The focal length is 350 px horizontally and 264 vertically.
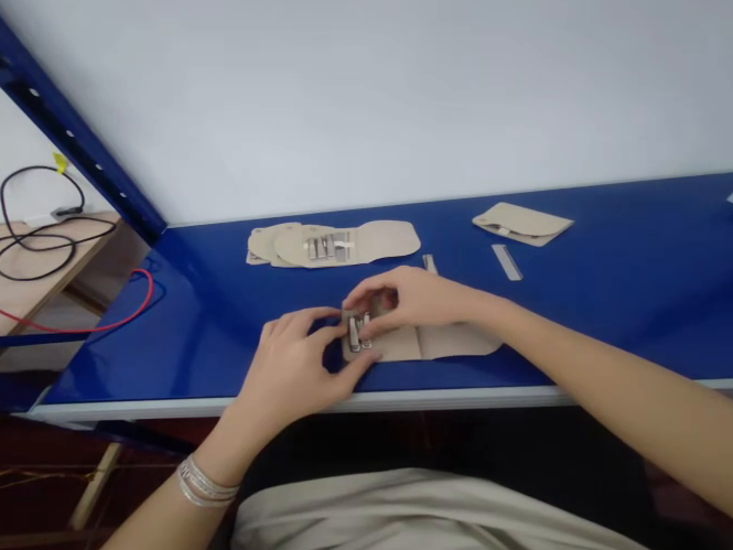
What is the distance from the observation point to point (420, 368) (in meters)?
0.328

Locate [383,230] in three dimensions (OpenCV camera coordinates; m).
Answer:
(0.022, -0.083, 0.494)

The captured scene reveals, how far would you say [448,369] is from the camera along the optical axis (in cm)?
32.8

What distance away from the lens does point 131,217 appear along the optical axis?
1.726 feet

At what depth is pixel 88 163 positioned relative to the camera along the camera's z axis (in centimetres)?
45.2

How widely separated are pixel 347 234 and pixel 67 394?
44.6 cm

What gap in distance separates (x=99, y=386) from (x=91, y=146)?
43.1 cm

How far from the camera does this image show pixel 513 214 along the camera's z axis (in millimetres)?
488

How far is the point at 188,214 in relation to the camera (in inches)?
22.70

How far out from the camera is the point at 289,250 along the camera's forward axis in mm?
461

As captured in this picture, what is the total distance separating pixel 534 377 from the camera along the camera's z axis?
12.76 inches

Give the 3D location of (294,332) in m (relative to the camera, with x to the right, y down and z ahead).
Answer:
(-0.064, 0.067, 0.300)

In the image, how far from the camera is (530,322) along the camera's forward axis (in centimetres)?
29.3

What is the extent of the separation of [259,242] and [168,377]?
32.6 centimetres

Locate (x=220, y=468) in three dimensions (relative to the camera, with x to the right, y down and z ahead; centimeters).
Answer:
(-11.2, 19.7, 25.3)
